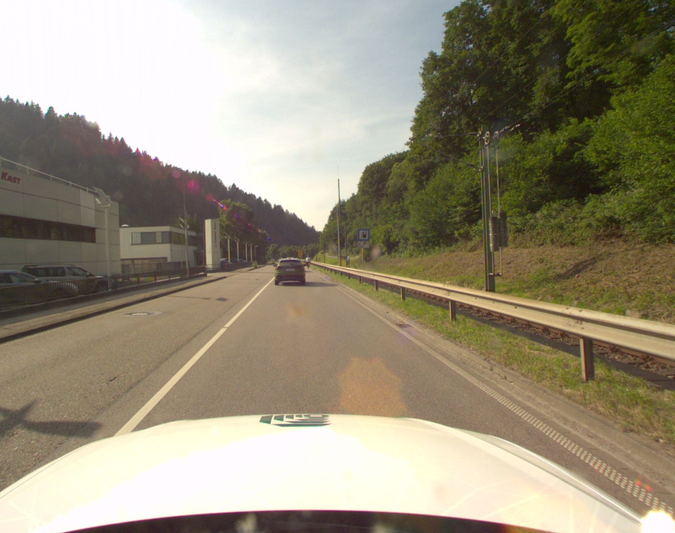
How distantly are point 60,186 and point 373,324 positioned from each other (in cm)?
2622

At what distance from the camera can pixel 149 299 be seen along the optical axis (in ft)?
50.9

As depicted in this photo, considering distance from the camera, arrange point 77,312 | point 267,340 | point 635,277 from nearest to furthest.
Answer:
1. point 267,340
2. point 77,312
3. point 635,277

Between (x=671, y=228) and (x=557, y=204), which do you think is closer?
(x=671, y=228)

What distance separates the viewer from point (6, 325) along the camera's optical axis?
8.88 metres

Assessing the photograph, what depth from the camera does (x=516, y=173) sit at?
91.8 feet

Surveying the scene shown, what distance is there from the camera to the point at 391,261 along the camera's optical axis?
186ft

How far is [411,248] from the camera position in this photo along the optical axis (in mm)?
50627

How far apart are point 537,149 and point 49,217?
30964 millimetres

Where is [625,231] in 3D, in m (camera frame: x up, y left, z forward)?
(1.56, -12.49, 20.35)

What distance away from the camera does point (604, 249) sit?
2046 centimetres

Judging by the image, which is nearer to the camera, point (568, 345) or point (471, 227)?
point (568, 345)

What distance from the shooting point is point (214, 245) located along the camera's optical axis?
48.0 metres

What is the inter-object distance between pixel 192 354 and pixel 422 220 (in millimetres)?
36407

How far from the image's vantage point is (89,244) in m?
30.4

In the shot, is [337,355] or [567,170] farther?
[567,170]

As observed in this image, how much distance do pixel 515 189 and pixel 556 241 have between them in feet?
21.1

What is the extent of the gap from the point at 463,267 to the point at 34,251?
2798 centimetres

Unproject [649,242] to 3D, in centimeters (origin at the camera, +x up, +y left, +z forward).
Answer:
(99, -1249, 1887)

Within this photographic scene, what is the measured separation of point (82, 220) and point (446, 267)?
90.2 feet

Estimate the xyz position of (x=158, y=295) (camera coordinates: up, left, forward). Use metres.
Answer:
(-1.17, 7.39, 16.52)

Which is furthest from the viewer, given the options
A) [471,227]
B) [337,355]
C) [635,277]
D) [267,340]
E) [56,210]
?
[471,227]

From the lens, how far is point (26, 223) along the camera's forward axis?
23.1 metres
